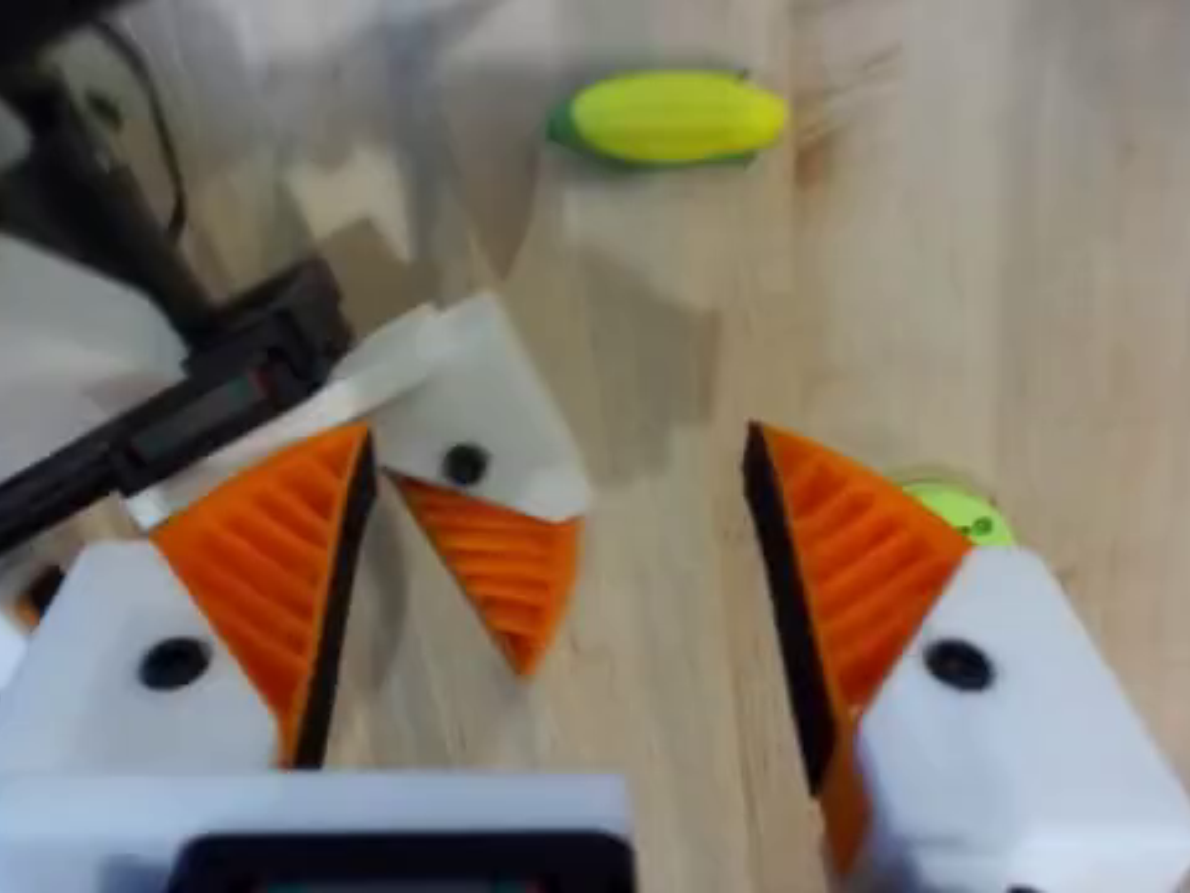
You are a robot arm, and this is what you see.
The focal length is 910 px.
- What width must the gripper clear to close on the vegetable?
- 34 millimetres
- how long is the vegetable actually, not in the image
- 89 millimetres
